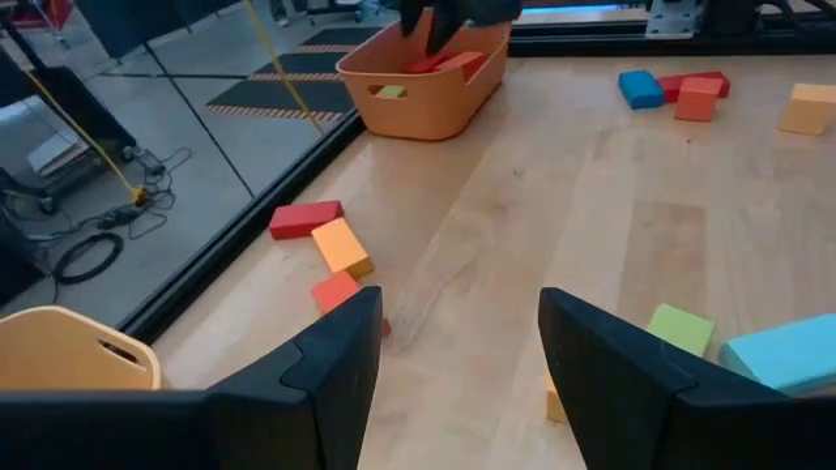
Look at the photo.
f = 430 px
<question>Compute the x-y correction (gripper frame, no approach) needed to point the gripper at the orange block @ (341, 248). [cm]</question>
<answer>7.3 centimetres to the left and 6.4 centimetres down.</answer>
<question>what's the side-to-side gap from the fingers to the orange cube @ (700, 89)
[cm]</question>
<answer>24.1 centimetres to the right.</answer>
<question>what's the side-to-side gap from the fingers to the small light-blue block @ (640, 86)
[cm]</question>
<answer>21.2 centimetres to the right.</answer>
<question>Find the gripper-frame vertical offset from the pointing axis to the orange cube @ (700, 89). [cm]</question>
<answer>5.3 centimetres up.</answer>
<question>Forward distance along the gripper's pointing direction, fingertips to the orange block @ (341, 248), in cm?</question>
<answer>Roughly 20.9 centimetres.</answer>
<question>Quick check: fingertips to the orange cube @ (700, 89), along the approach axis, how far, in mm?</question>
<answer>Roughly 306 millimetres.</answer>
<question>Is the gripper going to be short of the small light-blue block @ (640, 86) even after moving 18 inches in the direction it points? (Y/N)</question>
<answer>N.</answer>
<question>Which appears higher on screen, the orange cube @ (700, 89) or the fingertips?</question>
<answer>The orange cube @ (700, 89).</answer>
